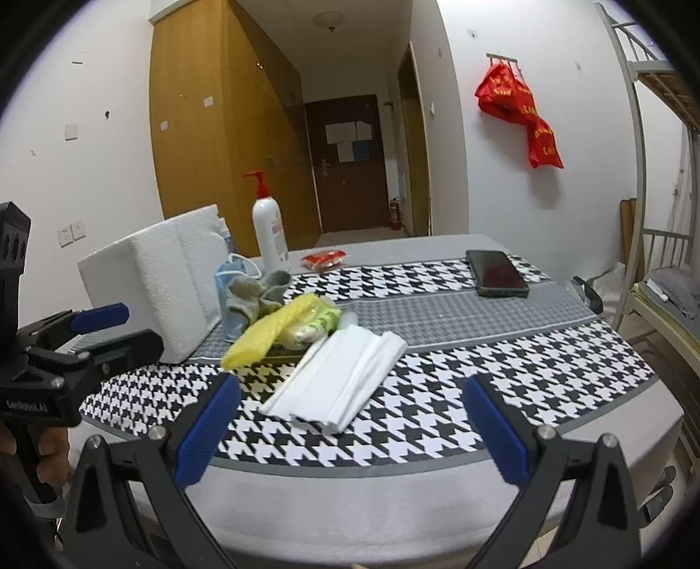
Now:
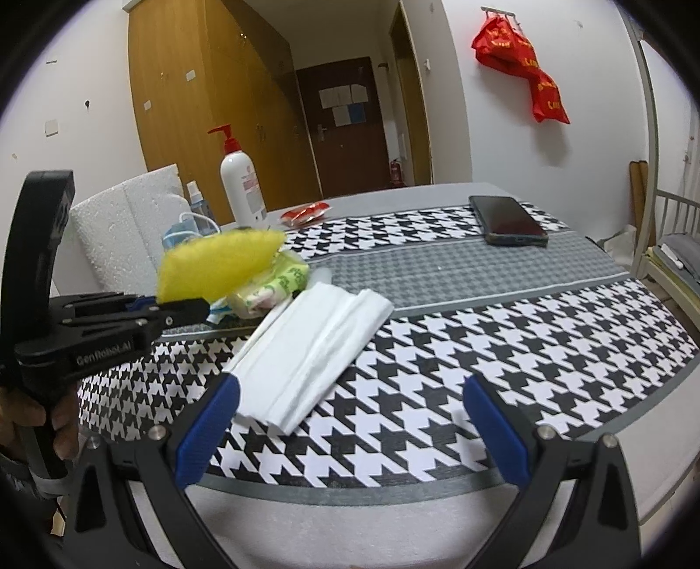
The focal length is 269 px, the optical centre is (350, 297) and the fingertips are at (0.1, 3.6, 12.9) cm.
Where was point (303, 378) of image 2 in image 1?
[351, 393]
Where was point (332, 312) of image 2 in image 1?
[364, 348]
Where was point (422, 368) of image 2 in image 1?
[430, 388]
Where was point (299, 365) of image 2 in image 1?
[345, 384]
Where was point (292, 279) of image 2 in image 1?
[329, 320]
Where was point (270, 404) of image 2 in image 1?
[327, 412]
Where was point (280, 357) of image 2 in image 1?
[329, 379]
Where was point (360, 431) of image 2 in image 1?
[390, 428]
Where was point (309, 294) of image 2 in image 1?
[346, 333]
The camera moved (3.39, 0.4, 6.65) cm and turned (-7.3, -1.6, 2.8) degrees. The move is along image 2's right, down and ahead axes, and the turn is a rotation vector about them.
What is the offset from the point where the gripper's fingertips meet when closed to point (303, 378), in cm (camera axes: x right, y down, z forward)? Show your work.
In image 1: (351, 393)
Lens distortion: small
Corrected for the turn = (351, 393) rotated by (7.3, 1.6, -2.8) degrees = (362, 356)
Shift in x = 362 − 303 = 59 px
Pixels from centre = 362 − 350 = 12 px
Depth = (focal length × move right − pixels from centre × move ahead) ÷ shift = (269 × 3.39 − 12 × 6.65) ÷ 59 = (911.91 − 79.8) ÷ 59 = 832.11 ÷ 59 = 14.1 cm
Right of the camera ≈ -2.6 cm
Down from the camera ≈ 4.4 cm
From the fingertips = (right, down, depth) − fingertips = (-2.6, 4.4, 14.1) − (0.1, 3.6, 12.9) = (-2.7, 0.8, 1.2) cm
If I closed now, would that point be between the fingertips? maybe
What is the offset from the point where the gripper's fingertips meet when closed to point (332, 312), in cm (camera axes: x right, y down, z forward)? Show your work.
In image 1: (364, 348)
Lens distortion: small
Corrected for the turn = (364, 348) rotated by (7.3, 1.6, -2.8) degrees = (373, 312)
Shift in x = 373 − 332 = 41 px
Pixels from centre = 373 − 350 = 23 px
Depth = (focal length × move right − pixels from centre × move ahead) ÷ shift = (269 × 3.39 − 23 × 6.65) ÷ 41 = (911.91 − 152.95) ÷ 41 = 758.96 ÷ 41 = 18.5 cm
Right of the camera = (x − centre x) × depth ÷ focal length = (332 − 350) × 18.5 ÷ 269 = -1.2 cm
Down from the camera = (y − centre y) × depth ÷ focal length = (312 − 297) × 18.5 ÷ 269 = 1.0 cm
From the fingertips = (right, down, depth) − fingertips = (-1.2, 1.0, 18.5) − (0.1, 3.6, 12.9) = (-1.3, -2.6, 5.6) cm
If I closed now, would that point be between the fingertips? no
